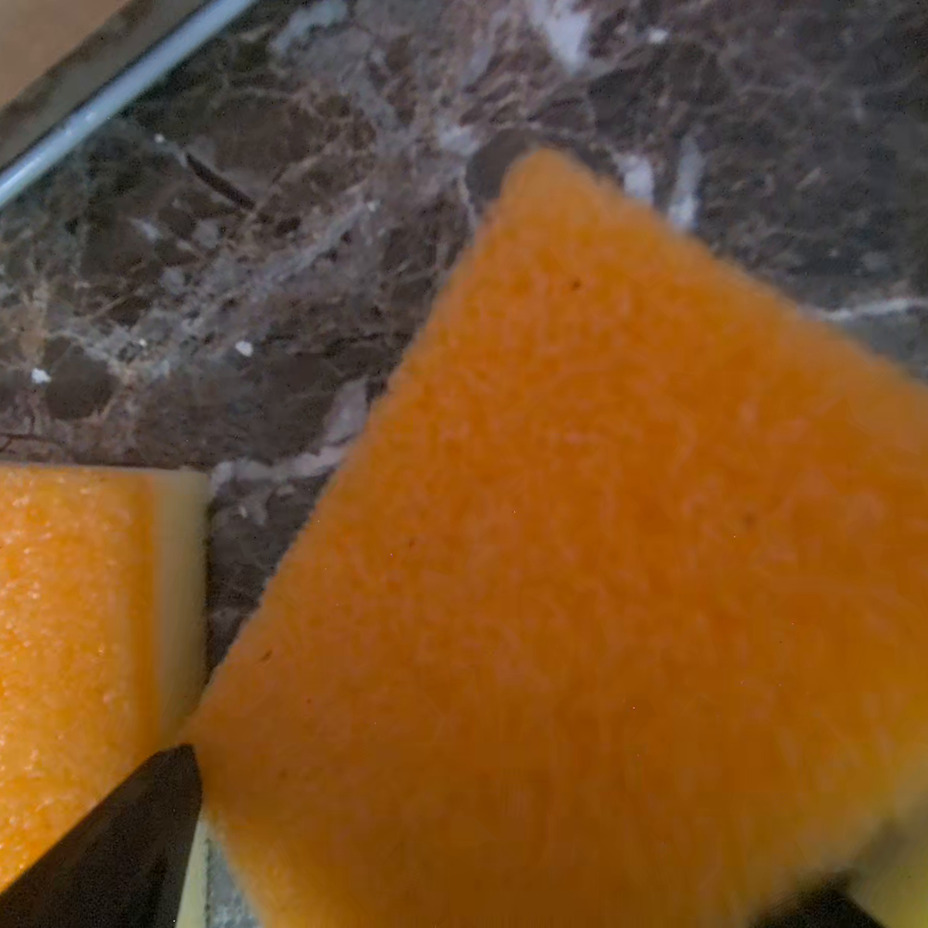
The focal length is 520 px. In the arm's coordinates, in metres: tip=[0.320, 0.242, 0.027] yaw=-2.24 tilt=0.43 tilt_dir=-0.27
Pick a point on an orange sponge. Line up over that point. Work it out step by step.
Orange sponge: pixel (639, 752)
Spot straight below the gripper: (413, 778)
Offset right in the image ≈ 0.032 m
Offset up in the image ≈ 0.022 m
Image right, in the arm's axes = (cos(yaw), sin(yaw)) = (cos(-2.24), sin(-2.24)) = (-0.620, -0.784)
Image up, in the arm's axes = (-sin(yaw), cos(yaw)) = (0.784, -0.620)
Move = offset right × image right + offset up × image up = 0.032 × (-0.620, -0.784) + 0.022 × (0.784, -0.620) = (-0.003, -0.039) m
New position = tip + move = (0.320, 0.242) + (-0.003, -0.039) = (0.317, 0.203) m
Distance to move = √((-0.003)² + (-0.039)²) = 0.039 m
Already lined up (within 0.02 m)? 0.039 ≥ 0.02, so no
